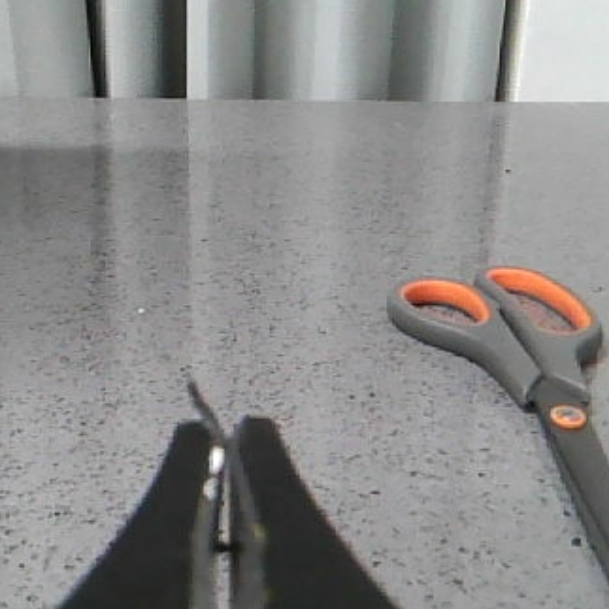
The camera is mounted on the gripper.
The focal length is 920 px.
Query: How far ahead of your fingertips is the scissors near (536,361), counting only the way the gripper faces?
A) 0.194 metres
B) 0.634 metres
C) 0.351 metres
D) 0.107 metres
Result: A) 0.194 metres
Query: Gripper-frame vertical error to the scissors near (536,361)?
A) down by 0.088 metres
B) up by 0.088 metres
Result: A) down by 0.088 metres
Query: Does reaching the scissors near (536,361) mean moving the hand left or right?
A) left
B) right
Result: B) right
